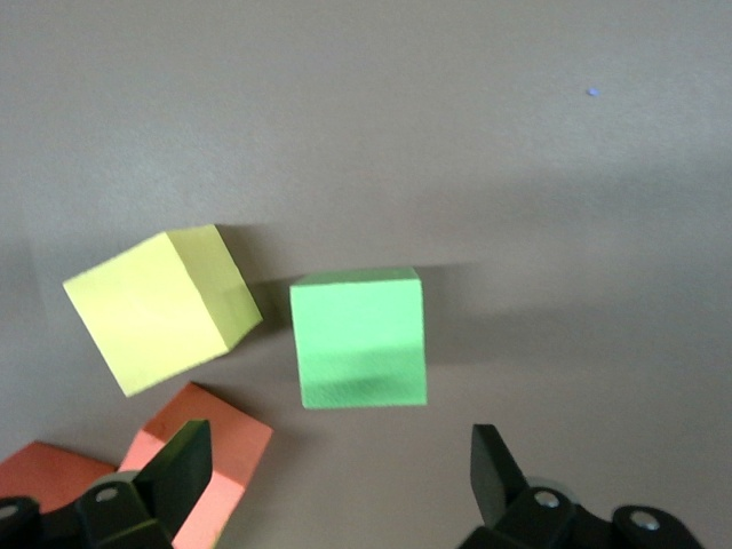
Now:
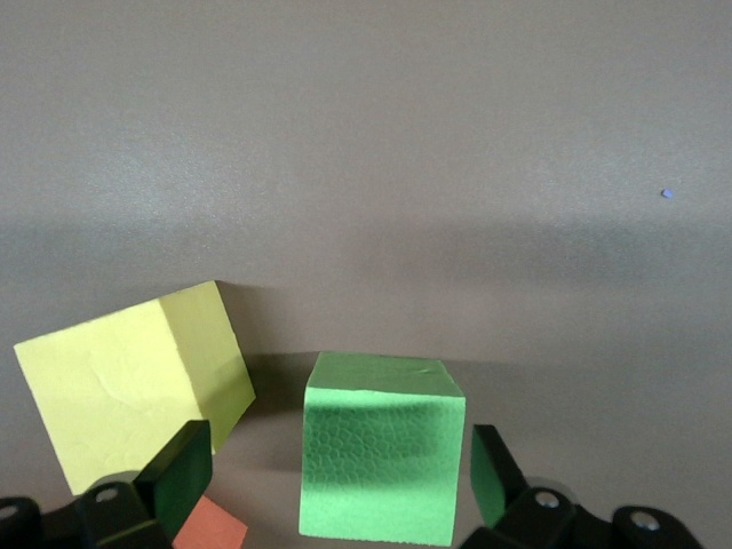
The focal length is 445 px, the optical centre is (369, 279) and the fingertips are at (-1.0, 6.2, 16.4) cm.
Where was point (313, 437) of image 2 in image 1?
[303, 327]
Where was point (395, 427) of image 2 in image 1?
[367, 311]
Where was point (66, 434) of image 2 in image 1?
[113, 349]
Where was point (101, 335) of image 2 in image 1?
[126, 266]
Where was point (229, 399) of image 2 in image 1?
[237, 315]
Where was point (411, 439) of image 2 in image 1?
[381, 320]
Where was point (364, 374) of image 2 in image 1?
[342, 278]
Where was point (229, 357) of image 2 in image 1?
[234, 284]
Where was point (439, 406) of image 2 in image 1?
[400, 289]
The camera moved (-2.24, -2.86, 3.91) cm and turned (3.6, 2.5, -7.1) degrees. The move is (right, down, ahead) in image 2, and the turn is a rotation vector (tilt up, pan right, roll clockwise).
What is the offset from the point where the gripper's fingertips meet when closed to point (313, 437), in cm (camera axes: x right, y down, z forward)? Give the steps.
Same point in image 1: (303, 327)
Lens distortion: small
With the camera's turn undone = (303, 327) rotated by (-3.6, -2.5, 7.1) degrees = (275, 346)
Shift in y = 346 - 437 = -91 px
Pixels from centre = 346 - 279 = 67 px
Depth = (focal length * move down - pixels from centre * move ahead) / shift = (445 * (-2.86) - 67 * 3.91) / (-91) = (-1272.7 - 261.97) / (-91) = -1534.67 / (-91) = 16.9 cm
Right of the camera = (x - centre x) * depth / focal length = (313 - 369) * 16.9 / 445 = -2.1 cm
Down from the camera = (y - centre y) * depth / focal length = (437 - 279) * 16.9 / 445 = 6.0 cm
Offset = (right, down, depth) - fingertips = (-2.1, 6.0, 16.9) - (-1.0, 6.2, 16.4) = (-1.1, -0.2, 0.5) cm
Is that point where the fingertips would close? yes
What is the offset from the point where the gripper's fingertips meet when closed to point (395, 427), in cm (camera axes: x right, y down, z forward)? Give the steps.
Same point in image 1: (367, 311)
Lens distortion: small
With the camera's turn undone = (367, 311) rotated by (-3.6, -2.5, 7.1) degrees = (342, 338)
Shift in y = 338 - 427 = -89 px
Pixels from centre = 338 - 279 = 59 px
Depth = (focal length * move down - pixels from centre * move ahead) / shift = (445 * (-2.86) - 59 * 3.91) / (-89) = (-1272.7 - 230.69) / (-89) = -1503.39 / (-89) = 16.9 cm
Right of the camera = (x - centre x) * depth / focal length = (395 - 369) * 16.9 / 445 = 1.0 cm
Down from the camera = (y - centre y) * depth / focal length = (427 - 279) * 16.9 / 445 = 5.6 cm
Offset = (right, down, depth) - fingertips = (1.0, 5.6, 16.9) - (-1.0, 6.2, 16.4) = (2.0, -0.6, 0.5) cm
Is that point where the fingertips would close? maybe
